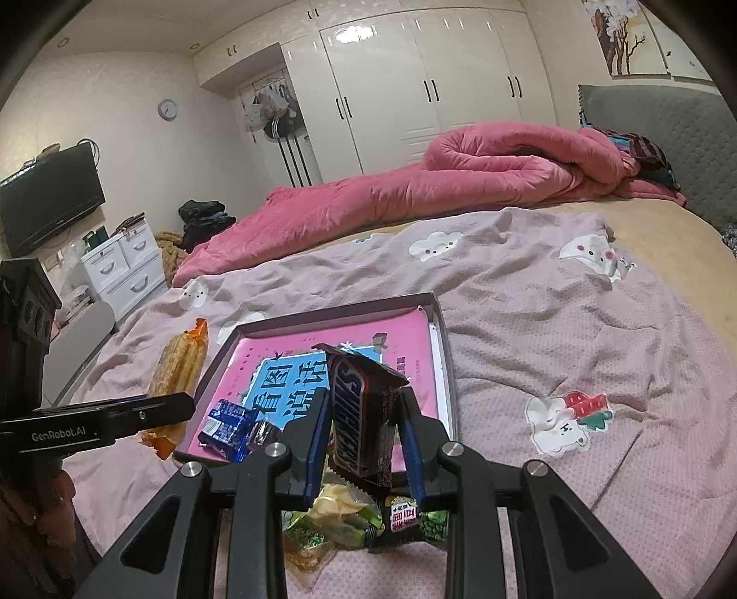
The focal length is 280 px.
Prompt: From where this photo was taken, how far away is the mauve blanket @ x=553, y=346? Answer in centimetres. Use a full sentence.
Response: The mauve blanket @ x=553, y=346 sits 24.8 centimetres from the camera.

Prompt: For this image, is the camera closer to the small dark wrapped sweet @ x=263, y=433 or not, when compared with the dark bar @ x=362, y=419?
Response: nope

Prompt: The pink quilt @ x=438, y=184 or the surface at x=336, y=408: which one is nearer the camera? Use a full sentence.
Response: In the comparison between the pink quilt @ x=438, y=184 and the surface at x=336, y=408, the closer to the camera is the surface at x=336, y=408.

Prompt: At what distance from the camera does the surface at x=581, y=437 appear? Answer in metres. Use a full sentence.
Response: From where the picture was taken, the surface at x=581, y=437 is about 0.166 metres away.

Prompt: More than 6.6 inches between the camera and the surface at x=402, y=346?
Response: yep

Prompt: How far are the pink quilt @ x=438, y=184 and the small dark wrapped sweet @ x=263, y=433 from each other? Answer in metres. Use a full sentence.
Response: Taking depth into account, the pink quilt @ x=438, y=184 and the small dark wrapped sweet @ x=263, y=433 are 0.700 metres apart.

